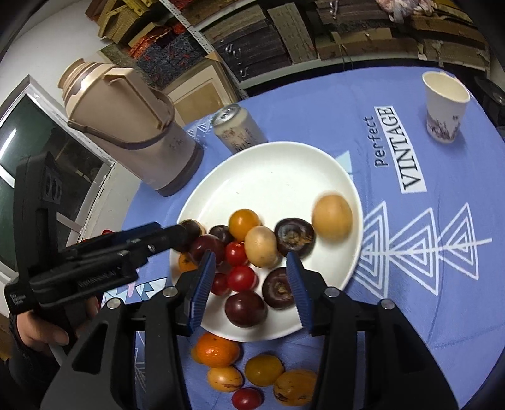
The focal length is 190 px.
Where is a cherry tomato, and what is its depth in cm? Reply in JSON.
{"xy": [242, 278], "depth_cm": 19.4}
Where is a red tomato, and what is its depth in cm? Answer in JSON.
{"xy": [235, 249], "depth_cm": 21.4}
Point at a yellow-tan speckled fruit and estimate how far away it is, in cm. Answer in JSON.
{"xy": [332, 214], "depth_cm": 16.3}
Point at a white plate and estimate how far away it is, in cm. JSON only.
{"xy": [276, 180], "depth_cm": 27.1}
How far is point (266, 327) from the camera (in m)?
0.165
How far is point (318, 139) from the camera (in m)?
0.275
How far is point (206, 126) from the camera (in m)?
0.482
